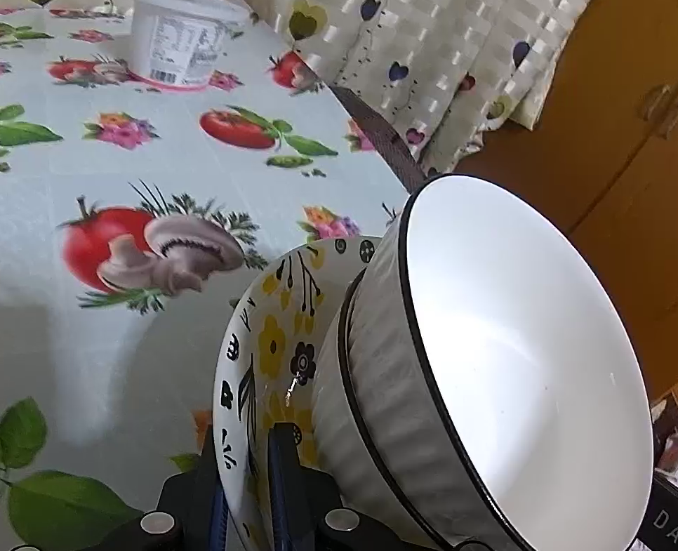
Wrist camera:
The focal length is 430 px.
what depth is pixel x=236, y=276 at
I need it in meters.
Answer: Around 0.24 m.
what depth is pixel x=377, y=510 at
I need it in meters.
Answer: Around 0.08 m.
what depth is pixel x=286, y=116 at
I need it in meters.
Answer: Around 0.42 m.
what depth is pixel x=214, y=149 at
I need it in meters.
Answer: Around 0.32 m.
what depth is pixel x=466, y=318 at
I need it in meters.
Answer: Around 0.15 m.
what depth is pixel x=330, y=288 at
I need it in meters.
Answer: Around 0.16 m.
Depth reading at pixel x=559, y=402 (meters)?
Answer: It's 0.15 m away.
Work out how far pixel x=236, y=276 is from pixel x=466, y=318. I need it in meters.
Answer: Close to 0.13 m.
